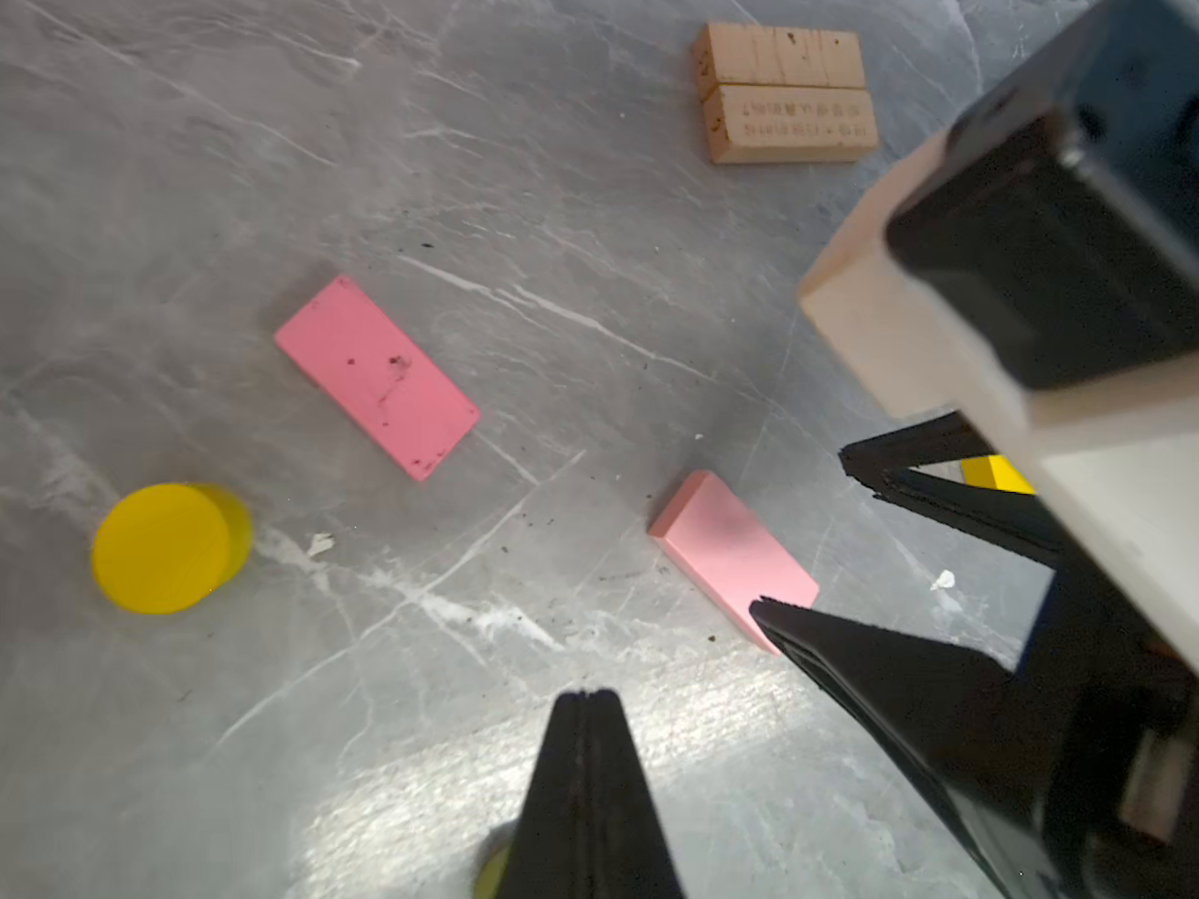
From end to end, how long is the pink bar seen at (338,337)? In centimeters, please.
6.0 centimeters
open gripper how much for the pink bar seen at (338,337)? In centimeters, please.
2.7 centimeters
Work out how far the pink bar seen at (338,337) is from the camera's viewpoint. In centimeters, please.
18.8 centimeters
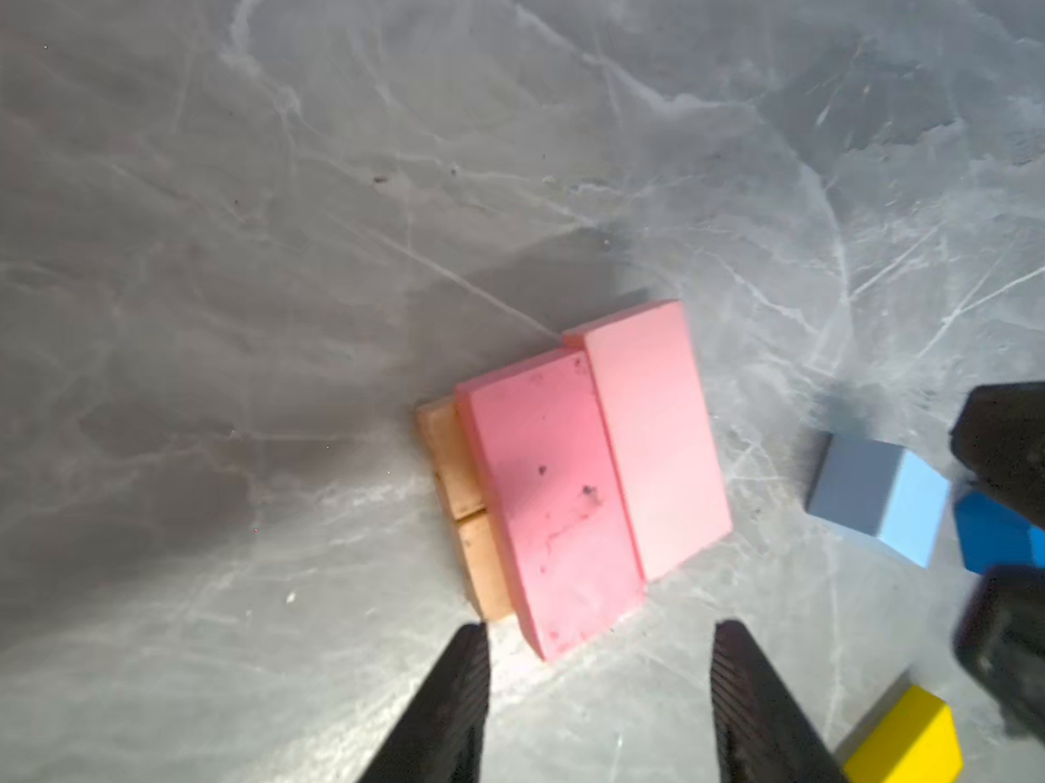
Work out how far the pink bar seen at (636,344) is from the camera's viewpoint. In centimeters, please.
13.7 centimeters
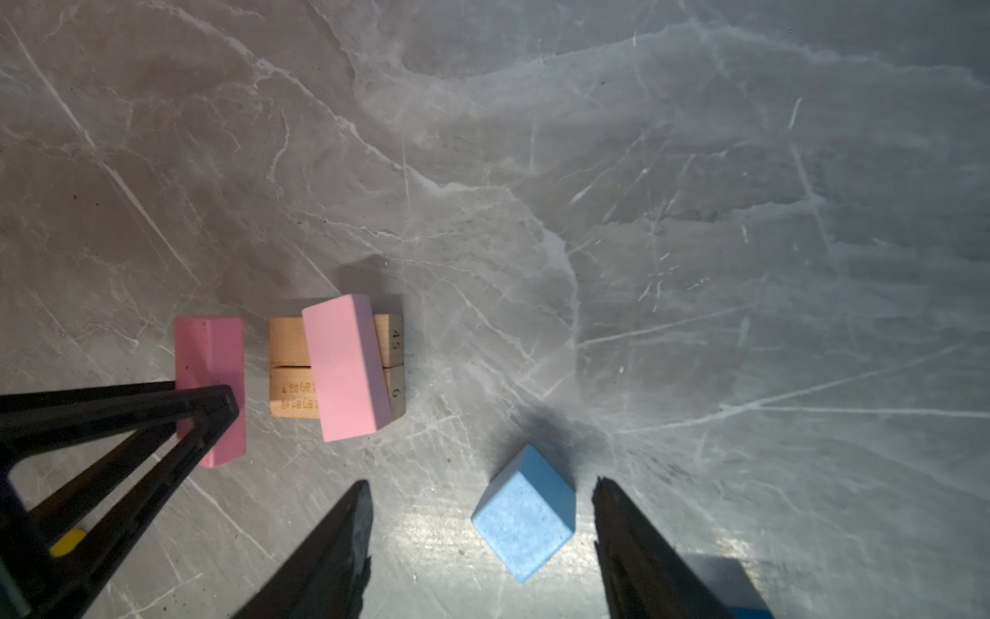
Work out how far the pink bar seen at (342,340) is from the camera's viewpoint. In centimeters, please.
16.1 centimeters
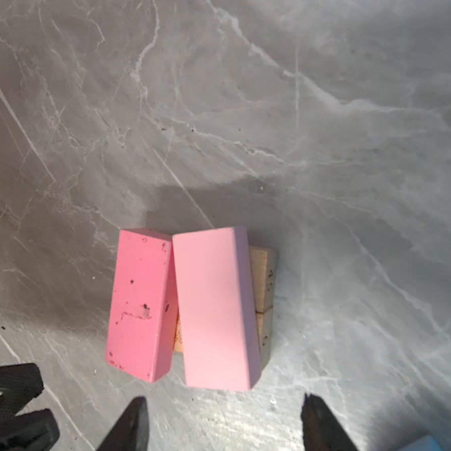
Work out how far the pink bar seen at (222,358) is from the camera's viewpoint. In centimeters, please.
13.7 centimeters
